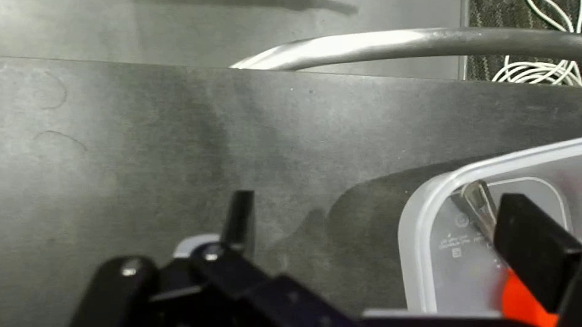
**distance the spot at x=32, y=94 and the spot at x=107, y=84
I need it in meters.**
Around 0.042 m.

**Could you work out the distance between the dark grey bench @ x=117, y=183 and the spot at x=466, y=136? I need it in meters.**
Around 0.226 m.

**Find the distance between the spot at x=127, y=304 and the camera. I need it in meters.**
Around 0.093 m.

**How far is the spot at x=127, y=304 away from the spot at x=505, y=276? I need it in meters.**
Around 0.282 m.

**What's the range from the camera to the dark grey bench @ x=117, y=183? I need it in meters.**
Around 0.271 m.

**Nearer to camera: the spot at x=32, y=94, or the spot at x=505, y=276?**
The spot at x=32, y=94.

**does the spot at x=466, y=136 sit further than 0.7 m away from the lens
Yes or no?**
No.

**Guess how far the spot at x=368, y=181 is from the lens. I need it in meters.**
Around 0.291 m.

